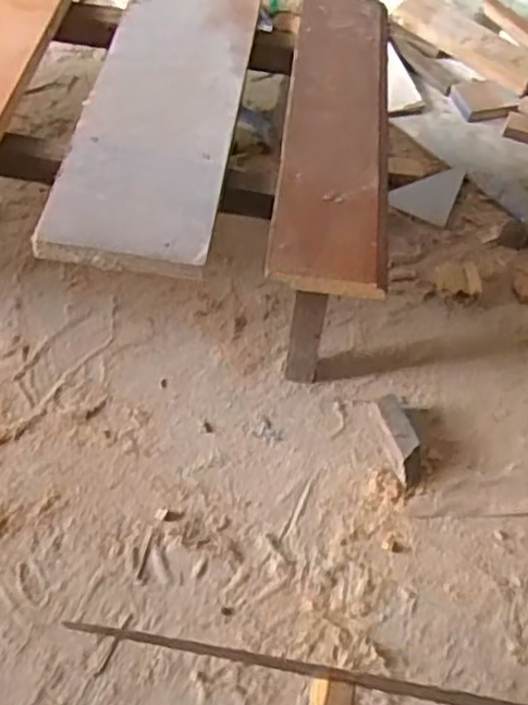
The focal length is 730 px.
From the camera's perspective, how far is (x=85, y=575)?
1.935 ft

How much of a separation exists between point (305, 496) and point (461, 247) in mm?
339

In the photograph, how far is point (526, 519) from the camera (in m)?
0.63

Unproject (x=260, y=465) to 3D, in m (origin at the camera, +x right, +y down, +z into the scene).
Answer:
(-0.002, 0.097, 0.642)

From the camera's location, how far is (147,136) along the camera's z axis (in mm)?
529

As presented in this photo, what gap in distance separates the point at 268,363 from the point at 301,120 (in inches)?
9.39

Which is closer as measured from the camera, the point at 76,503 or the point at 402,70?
the point at 76,503

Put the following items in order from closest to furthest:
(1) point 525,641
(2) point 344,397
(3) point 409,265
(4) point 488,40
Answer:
(1) point 525,641 → (2) point 344,397 → (3) point 409,265 → (4) point 488,40

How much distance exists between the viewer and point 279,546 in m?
0.61

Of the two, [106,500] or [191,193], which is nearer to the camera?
[191,193]

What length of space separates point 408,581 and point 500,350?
0.840ft

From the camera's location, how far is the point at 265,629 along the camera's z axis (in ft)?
1.88

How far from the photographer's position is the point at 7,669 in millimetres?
549

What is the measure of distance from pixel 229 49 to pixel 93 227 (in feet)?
0.71

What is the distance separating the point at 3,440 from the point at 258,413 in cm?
22.0

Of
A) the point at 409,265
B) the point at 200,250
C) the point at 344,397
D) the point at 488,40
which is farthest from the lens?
the point at 488,40

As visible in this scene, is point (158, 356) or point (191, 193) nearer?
point (191, 193)

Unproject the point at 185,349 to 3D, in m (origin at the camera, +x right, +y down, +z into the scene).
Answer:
(-0.074, -0.004, 0.702)

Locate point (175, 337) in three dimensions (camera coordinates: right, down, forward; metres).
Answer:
(-0.085, -0.016, 0.708)

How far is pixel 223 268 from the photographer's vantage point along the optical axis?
753 mm

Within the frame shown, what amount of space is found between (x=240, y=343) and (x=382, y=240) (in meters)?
0.24

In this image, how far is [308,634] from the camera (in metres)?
0.57

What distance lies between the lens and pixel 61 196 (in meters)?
0.48
